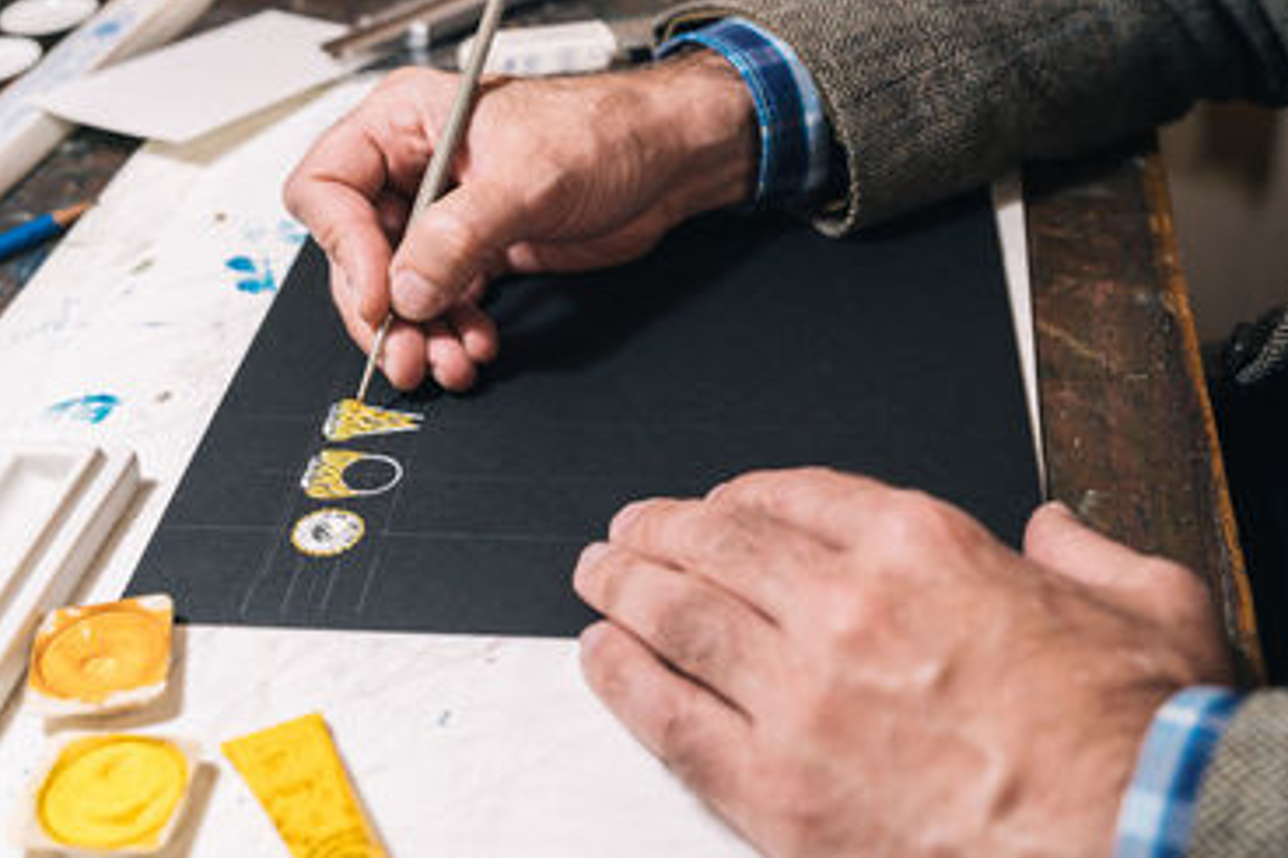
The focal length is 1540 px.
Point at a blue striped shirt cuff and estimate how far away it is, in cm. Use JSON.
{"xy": [775, 113], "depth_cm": 49.5}
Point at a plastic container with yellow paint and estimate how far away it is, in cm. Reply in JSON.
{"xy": [106, 793], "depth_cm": 34.5}
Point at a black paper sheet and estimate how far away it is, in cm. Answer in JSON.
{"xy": [607, 425], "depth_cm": 42.7}
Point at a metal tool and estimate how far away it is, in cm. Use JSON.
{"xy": [460, 103], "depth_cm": 47.4}
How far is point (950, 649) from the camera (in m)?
0.34
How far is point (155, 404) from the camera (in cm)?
44.7
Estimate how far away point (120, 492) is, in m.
0.41
